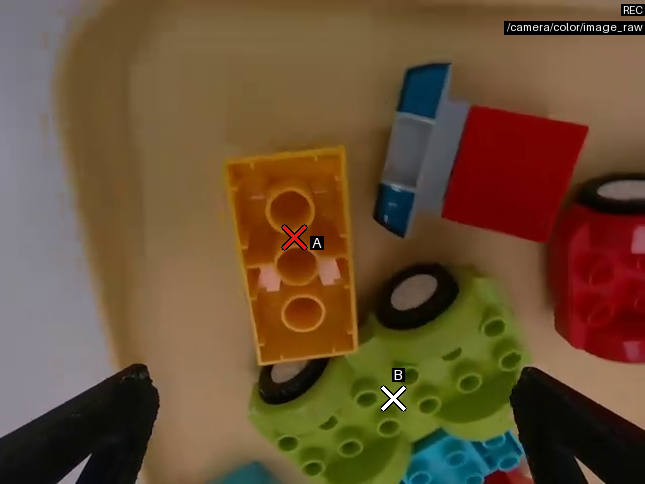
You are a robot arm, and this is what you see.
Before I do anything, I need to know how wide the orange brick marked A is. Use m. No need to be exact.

about 0.03 m

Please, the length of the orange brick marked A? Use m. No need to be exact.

about 0.06 m

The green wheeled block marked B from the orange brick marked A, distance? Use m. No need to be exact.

about 0.07 m

